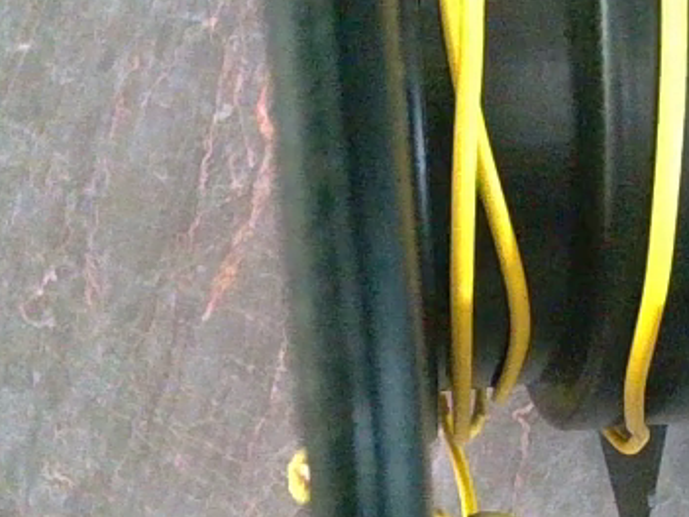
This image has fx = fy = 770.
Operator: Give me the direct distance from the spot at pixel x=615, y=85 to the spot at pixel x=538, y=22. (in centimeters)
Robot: 1.3 cm
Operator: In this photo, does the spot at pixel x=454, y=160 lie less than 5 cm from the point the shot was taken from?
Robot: nope
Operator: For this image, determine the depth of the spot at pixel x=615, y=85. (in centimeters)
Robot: 9.1 cm
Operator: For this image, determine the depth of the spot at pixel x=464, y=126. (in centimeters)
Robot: 9.0 cm
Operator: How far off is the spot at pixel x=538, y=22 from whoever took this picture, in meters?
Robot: 0.095 m
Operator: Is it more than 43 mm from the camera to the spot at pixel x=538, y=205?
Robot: yep
